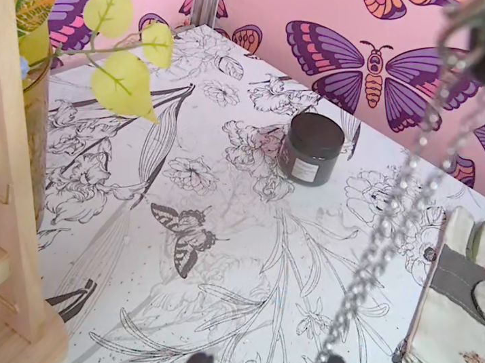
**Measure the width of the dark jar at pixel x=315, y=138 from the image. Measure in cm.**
approximately 6.7 cm

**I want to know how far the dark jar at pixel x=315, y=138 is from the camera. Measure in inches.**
approximately 22.0 in

